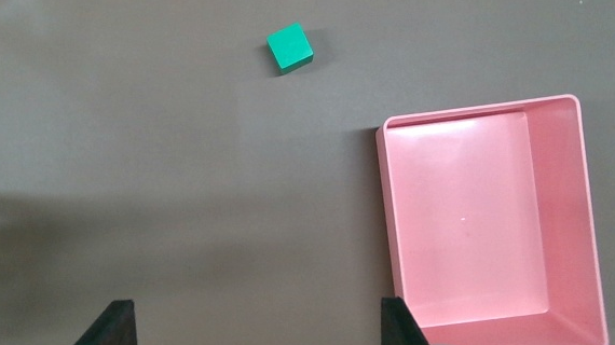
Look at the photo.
Please estimate how far the green cube lies ahead of the gripper tips along its pointing axis. (Unit: cm) Tell me briefly. Answer: Roughly 41.8 cm.
The green cube sideways from the fingers: how far in cm? Tell me briefly. Answer: 1.9 cm right or so.
